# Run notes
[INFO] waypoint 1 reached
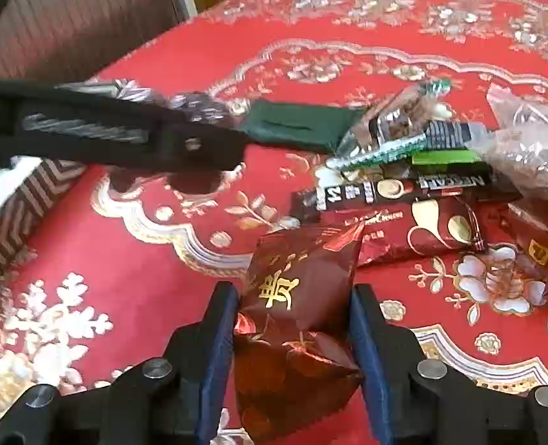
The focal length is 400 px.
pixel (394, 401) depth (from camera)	71 millimetres
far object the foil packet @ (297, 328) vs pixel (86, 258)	pixel (86, 258)
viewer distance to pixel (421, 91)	216 millimetres
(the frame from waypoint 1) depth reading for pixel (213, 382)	80 millimetres
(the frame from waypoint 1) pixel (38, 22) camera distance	535 millimetres
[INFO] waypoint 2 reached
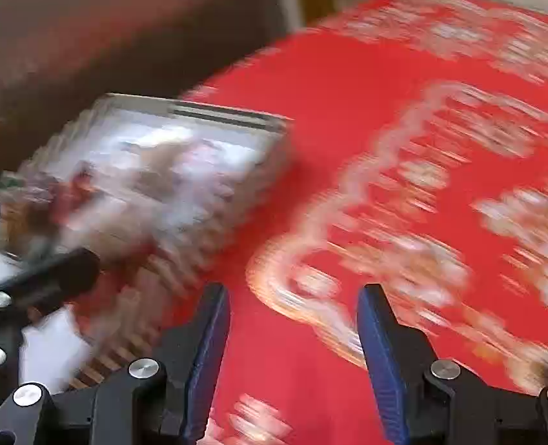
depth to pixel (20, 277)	114 millimetres
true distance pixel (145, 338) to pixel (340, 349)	108 millimetres
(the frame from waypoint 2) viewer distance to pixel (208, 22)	618 millimetres
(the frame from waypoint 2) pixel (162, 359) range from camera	87 millimetres
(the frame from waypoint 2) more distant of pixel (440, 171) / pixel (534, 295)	pixel (440, 171)
